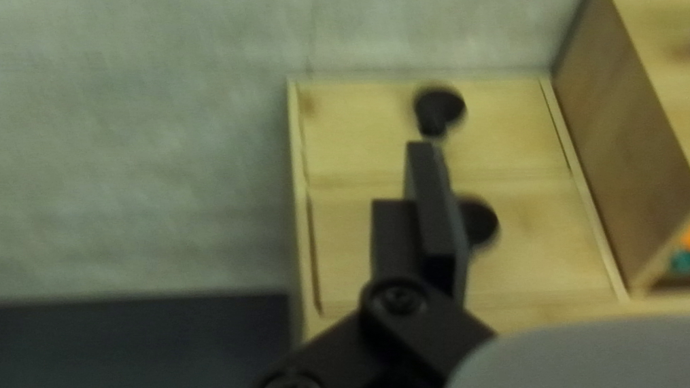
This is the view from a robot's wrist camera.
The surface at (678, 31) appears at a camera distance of 15 inches.
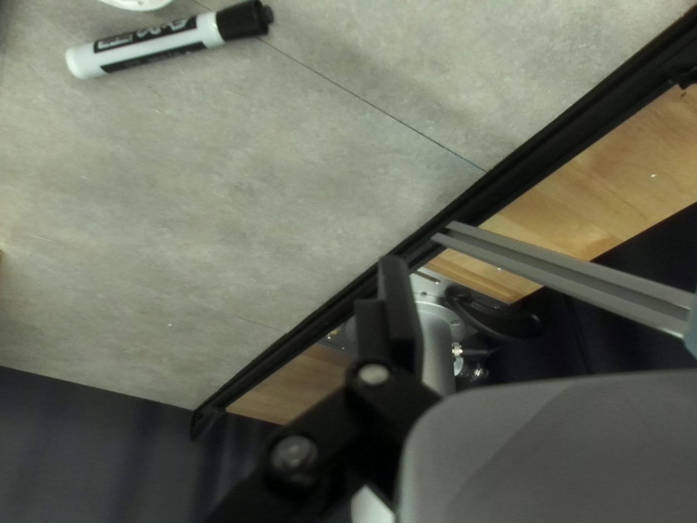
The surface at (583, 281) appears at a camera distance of 12 inches.
